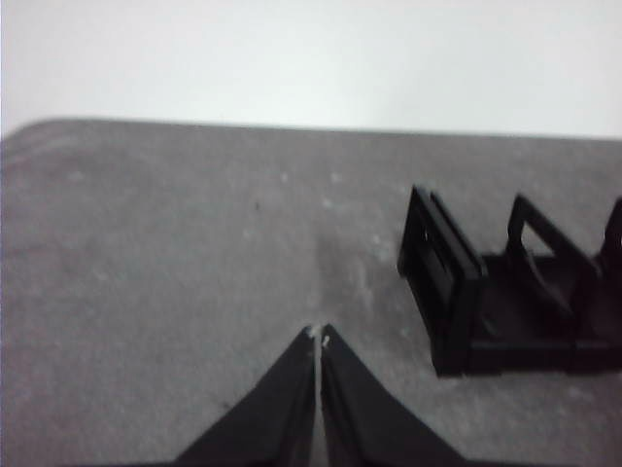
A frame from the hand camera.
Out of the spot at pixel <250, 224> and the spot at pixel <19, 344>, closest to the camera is the spot at pixel <19, 344>.
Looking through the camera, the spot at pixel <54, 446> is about 22.5 cm away.
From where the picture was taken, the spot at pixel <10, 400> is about 24.7 cm away.
